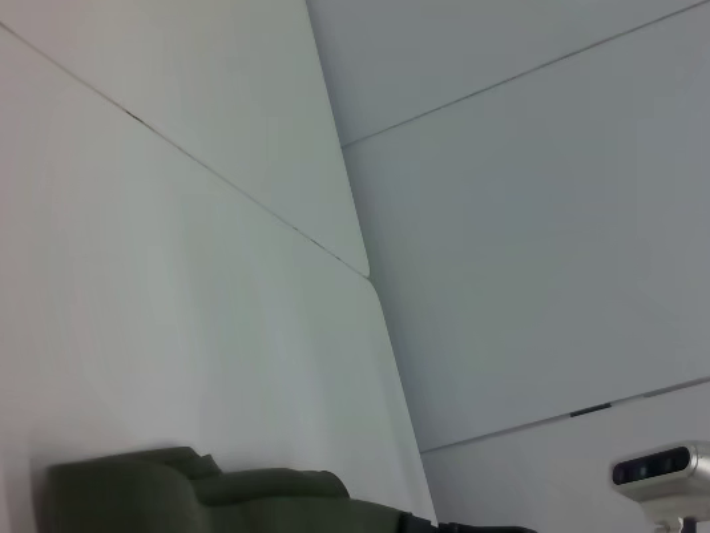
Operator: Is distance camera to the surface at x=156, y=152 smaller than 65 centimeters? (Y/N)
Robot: Y.
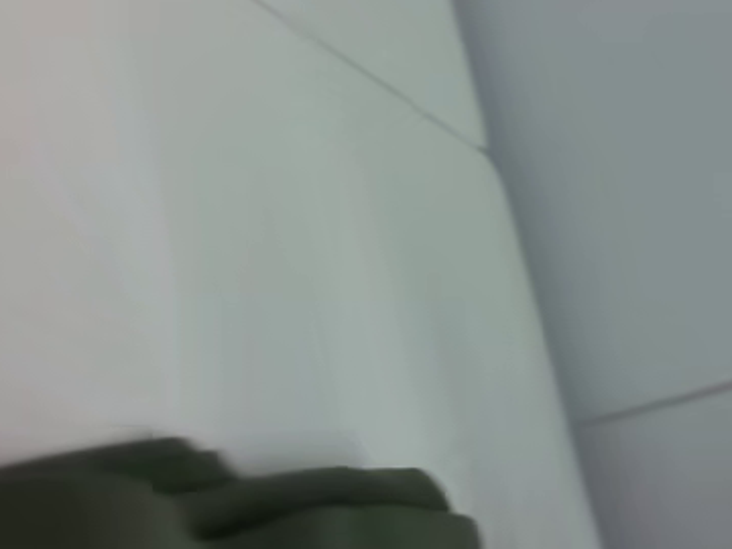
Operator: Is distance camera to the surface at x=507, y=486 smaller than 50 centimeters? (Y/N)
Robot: N.
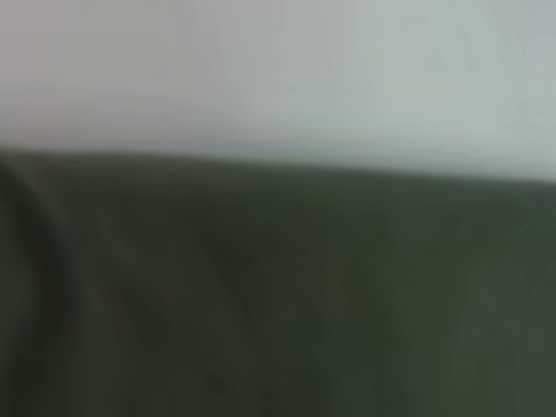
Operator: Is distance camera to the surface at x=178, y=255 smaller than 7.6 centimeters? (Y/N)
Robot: N.
